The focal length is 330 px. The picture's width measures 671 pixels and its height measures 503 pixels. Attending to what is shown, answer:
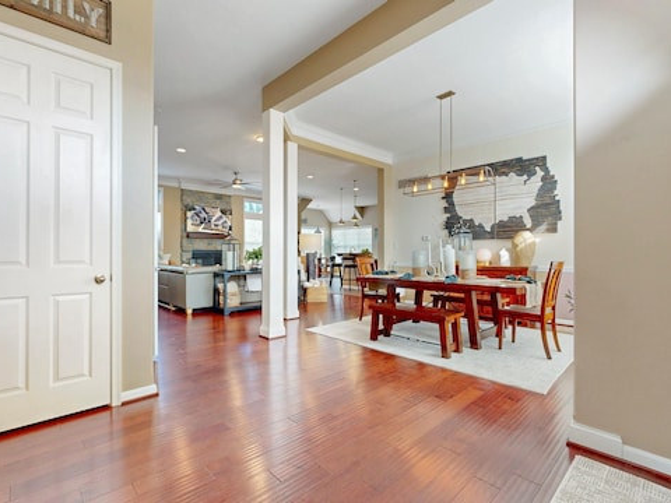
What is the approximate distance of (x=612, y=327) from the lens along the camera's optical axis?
1.62 metres

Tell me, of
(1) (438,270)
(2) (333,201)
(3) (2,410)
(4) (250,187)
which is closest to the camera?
(3) (2,410)

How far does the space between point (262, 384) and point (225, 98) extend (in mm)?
3603

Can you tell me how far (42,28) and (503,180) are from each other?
5.52m

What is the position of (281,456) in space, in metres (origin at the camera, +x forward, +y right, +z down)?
(1.64, -0.26, 1.02)

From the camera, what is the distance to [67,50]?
6.79 feet

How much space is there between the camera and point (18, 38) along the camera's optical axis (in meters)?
1.92

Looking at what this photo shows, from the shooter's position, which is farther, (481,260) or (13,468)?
(481,260)

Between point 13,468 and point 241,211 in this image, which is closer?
point 13,468

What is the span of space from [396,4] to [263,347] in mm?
3354

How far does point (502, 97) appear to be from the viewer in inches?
157

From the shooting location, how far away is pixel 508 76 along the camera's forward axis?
3512mm

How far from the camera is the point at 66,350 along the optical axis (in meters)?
2.08

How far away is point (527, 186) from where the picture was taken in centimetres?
499

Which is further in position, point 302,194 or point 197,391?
point 302,194

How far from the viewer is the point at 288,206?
4822 mm

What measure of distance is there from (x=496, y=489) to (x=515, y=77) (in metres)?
3.83

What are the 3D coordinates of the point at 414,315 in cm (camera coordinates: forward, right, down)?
(347, 85, 68)

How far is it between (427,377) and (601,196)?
178cm

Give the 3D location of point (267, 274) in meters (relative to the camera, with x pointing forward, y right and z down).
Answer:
(3.97, -0.81, 0.28)

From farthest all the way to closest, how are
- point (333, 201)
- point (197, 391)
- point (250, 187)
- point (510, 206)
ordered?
point (333, 201) > point (250, 187) > point (510, 206) > point (197, 391)

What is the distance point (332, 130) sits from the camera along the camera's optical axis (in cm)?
538

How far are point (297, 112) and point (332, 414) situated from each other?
4.06 m
